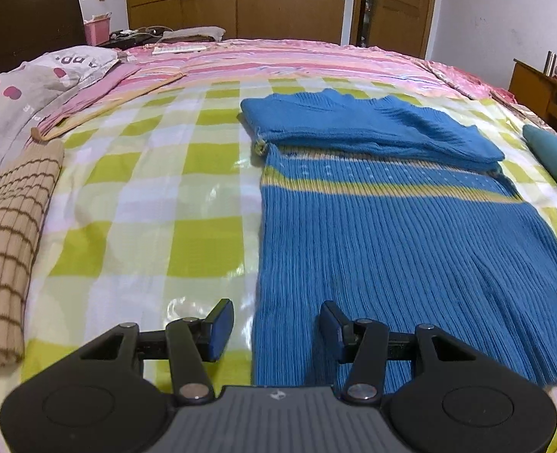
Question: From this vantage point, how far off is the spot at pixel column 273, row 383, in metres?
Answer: Its depth is about 0.130 metres.

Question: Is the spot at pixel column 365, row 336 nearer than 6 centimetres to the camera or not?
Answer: no

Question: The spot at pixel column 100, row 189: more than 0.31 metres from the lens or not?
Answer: no

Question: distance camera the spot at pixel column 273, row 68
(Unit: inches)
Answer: I'd estimate 24.0 inches.

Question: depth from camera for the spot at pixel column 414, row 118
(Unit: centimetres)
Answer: 31.7 centimetres, roughly.

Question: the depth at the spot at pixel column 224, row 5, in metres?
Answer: About 1.607 metres from the camera.

